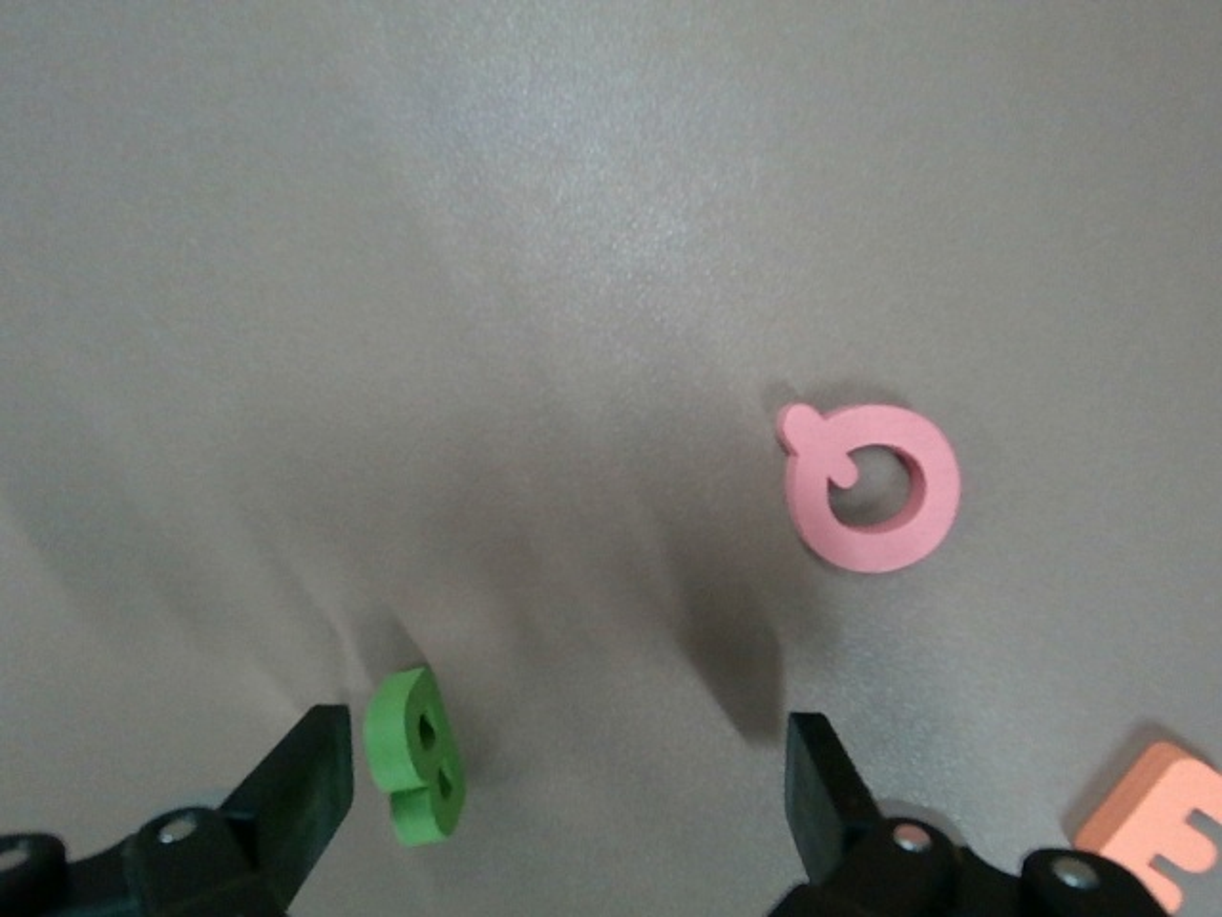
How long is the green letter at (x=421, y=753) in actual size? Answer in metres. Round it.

About 0.03 m

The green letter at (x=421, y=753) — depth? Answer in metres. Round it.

About 0.14 m

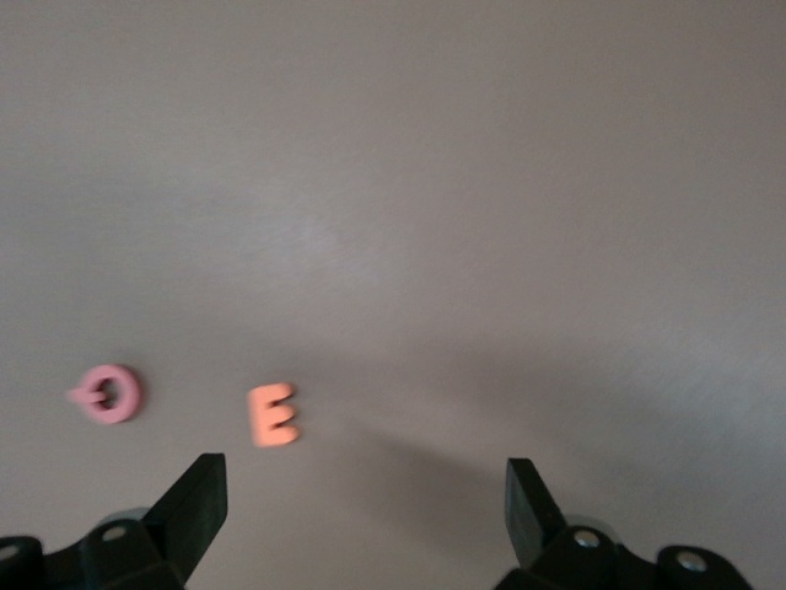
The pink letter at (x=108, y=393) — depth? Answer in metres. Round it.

About 0.27 m

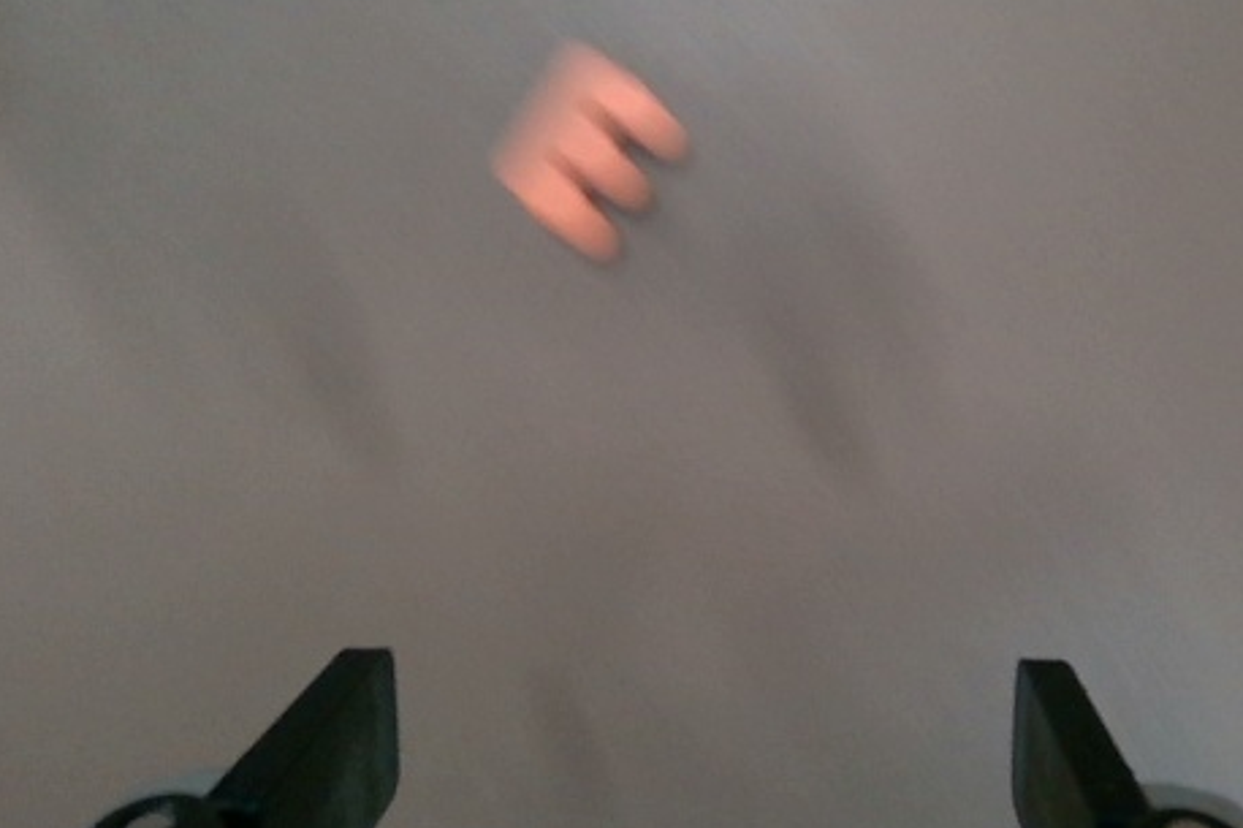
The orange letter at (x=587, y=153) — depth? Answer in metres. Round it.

About 0.21 m

